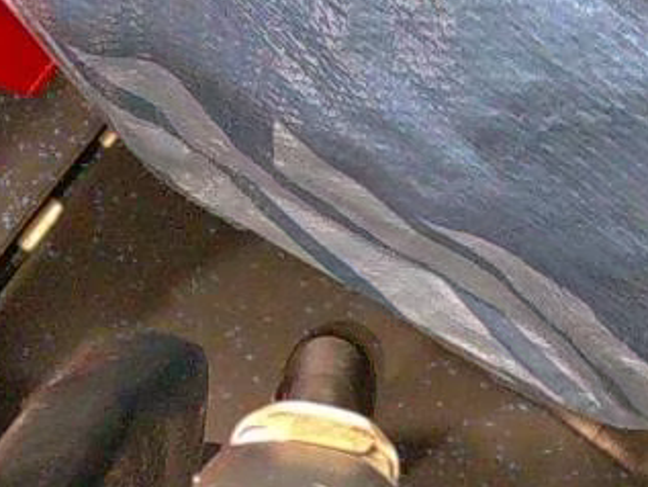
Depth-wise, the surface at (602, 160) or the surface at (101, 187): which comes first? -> The surface at (602, 160)
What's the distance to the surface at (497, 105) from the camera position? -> Approx. 0.145 m
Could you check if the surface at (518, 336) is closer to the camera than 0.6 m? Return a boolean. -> True
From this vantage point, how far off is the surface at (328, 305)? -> Approx. 0.600 m
